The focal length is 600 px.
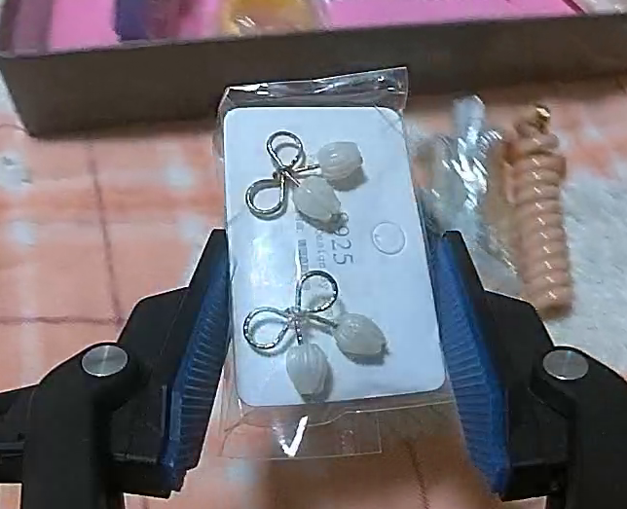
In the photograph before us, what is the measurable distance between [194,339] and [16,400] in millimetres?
30

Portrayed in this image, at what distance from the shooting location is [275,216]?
0.118 metres

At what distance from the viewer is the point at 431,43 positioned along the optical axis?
202 mm

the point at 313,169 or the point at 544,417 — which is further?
the point at 313,169

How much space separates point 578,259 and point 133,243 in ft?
0.510

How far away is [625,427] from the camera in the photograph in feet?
0.227

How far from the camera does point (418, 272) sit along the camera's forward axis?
4.71 inches

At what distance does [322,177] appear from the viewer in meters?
0.122

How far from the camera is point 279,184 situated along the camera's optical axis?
0.396 ft

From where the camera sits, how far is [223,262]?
112 millimetres

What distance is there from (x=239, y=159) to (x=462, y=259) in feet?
0.162

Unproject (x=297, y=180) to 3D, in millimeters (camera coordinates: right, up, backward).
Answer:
(-3, 15, -121)

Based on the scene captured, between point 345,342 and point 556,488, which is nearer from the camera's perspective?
point 556,488

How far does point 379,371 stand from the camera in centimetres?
11.2

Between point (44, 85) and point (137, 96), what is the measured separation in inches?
1.32

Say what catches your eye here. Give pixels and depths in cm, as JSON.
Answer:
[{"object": "white earring card", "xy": [334, 246], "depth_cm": 11.9}, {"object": "box", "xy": [333, 46], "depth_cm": 19.4}]

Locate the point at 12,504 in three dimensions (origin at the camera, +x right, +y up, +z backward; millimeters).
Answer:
(-86, -79, -150)

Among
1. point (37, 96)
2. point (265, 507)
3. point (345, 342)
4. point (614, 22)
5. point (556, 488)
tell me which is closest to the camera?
point (556, 488)
